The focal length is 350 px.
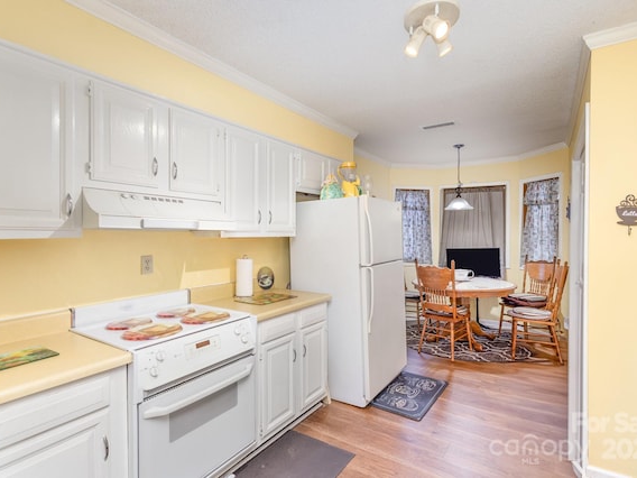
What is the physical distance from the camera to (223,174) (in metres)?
2.36

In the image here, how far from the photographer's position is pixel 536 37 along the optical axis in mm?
2050

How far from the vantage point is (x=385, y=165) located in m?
5.54

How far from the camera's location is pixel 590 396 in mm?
1966

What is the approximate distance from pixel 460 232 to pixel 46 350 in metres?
5.27

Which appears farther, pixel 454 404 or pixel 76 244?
pixel 454 404

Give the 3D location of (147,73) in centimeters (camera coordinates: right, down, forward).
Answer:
(-102, -98, 211)

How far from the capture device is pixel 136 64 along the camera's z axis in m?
2.06

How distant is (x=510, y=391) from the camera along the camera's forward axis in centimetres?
306

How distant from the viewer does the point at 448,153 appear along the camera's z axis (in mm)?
4978

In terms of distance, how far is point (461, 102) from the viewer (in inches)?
121

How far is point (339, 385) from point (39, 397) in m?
2.13

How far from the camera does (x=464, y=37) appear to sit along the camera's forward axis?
207cm

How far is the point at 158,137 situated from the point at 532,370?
12.8ft

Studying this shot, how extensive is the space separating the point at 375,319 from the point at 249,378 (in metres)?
1.20

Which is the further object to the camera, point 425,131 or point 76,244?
point 425,131

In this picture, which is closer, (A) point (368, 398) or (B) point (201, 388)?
(B) point (201, 388)

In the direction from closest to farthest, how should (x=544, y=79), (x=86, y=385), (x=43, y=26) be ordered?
(x=86, y=385), (x=43, y=26), (x=544, y=79)

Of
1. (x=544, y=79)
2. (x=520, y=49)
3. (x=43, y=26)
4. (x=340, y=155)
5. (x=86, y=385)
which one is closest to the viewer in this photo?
(x=86, y=385)

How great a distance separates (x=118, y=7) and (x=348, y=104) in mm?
1836

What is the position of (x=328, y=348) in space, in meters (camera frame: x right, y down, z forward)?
(0.08, 0.93, 2.96)

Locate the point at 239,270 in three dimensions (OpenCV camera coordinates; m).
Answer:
(-0.61, 0.25, 2.73)

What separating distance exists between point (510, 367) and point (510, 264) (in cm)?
199
